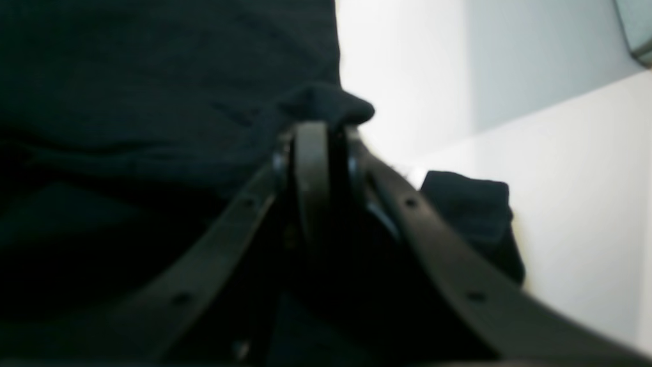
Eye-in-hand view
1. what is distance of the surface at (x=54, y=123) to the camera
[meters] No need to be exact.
0.14 m
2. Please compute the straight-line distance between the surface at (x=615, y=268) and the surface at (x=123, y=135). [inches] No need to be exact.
10 in
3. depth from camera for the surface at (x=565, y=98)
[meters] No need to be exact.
0.22 m
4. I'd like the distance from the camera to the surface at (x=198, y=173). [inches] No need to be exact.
6 in
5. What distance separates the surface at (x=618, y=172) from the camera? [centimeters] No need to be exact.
21 cm
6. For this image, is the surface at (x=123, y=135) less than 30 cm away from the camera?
yes
